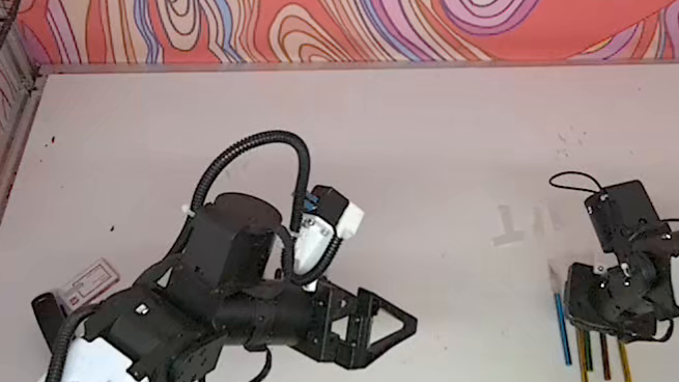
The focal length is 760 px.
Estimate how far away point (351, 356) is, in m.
0.633
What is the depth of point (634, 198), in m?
0.776
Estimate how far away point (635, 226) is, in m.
0.763
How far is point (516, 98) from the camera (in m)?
1.204
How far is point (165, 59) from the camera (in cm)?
125.6
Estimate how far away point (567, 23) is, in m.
1.210
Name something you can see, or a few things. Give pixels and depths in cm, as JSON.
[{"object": "aluminium frame corner post", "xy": [24, 60], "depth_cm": 122.3}]
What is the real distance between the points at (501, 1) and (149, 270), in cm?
76.7
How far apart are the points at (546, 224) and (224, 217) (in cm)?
58.8
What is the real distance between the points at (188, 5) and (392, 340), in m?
0.699
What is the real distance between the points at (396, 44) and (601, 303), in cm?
57.0
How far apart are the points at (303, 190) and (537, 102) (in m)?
0.636
